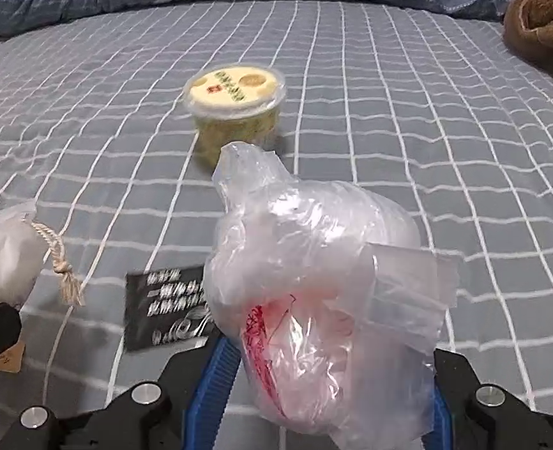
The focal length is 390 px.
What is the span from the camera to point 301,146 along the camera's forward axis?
0.357 metres

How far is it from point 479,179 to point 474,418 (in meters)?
0.298

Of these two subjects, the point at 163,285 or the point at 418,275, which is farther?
the point at 163,285

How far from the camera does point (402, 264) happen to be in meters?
0.077

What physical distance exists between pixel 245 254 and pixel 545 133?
0.431m

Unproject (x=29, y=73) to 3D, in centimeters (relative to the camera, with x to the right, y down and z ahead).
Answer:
(-48.3, -28.4, 60.7)

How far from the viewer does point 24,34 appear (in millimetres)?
837

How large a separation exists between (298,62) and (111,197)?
333mm

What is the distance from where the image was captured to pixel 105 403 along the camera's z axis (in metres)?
0.192

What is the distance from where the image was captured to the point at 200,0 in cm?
84.9

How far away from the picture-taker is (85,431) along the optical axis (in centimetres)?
7.0

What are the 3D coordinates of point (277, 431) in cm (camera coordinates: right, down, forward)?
(-0.2, 10.4, 18.1)

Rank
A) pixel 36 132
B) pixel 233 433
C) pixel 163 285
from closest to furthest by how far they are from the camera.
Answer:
pixel 233 433
pixel 163 285
pixel 36 132

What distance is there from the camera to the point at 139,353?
8.34 inches

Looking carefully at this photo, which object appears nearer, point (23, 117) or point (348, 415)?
point (348, 415)

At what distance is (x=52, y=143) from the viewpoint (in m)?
0.391

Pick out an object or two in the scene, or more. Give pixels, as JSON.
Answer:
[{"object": "clear plastic bag", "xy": [319, 305]}]

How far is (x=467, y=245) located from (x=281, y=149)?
0.599 feet
